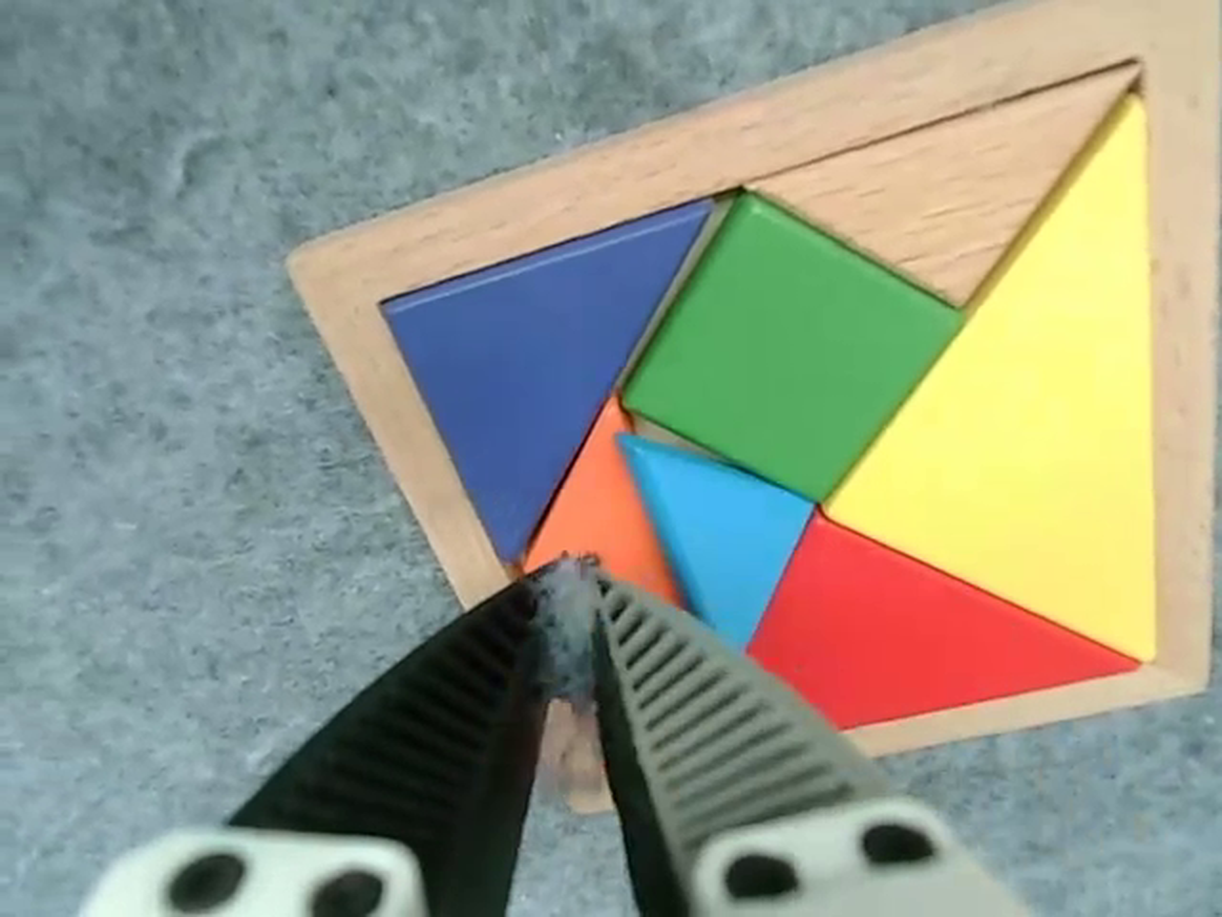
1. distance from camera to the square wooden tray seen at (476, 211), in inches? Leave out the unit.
4.5
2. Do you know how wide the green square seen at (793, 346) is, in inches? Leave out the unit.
1.4
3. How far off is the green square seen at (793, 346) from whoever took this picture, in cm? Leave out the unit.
12.1
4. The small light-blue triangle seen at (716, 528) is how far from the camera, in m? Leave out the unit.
0.136
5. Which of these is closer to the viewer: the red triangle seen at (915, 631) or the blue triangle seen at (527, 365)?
blue triangle
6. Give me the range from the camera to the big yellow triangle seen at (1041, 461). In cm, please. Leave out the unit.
13.0
